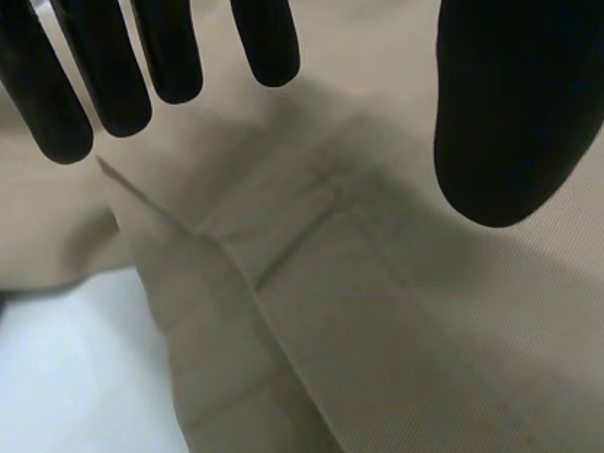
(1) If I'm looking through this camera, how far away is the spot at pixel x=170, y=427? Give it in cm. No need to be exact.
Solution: 16 centimetres
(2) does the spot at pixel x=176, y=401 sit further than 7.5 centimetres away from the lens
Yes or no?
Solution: yes
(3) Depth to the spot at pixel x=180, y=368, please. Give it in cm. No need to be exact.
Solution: 17 centimetres
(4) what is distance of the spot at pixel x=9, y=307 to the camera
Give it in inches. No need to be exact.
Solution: 9 inches
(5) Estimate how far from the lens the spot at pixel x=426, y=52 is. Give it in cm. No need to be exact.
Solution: 20 centimetres
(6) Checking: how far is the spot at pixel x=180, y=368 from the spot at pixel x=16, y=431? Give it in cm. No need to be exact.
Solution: 7 centimetres
